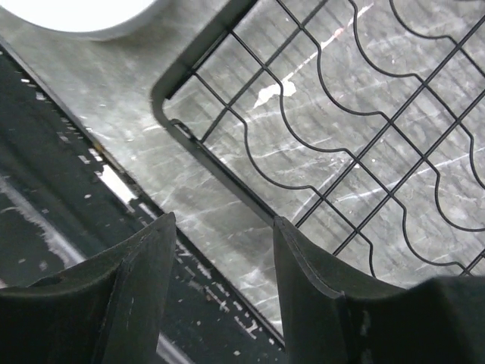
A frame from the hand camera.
- the white bowl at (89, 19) L/R of the gripper: left
- the white bowl distance along gripper axis: 8.8 cm
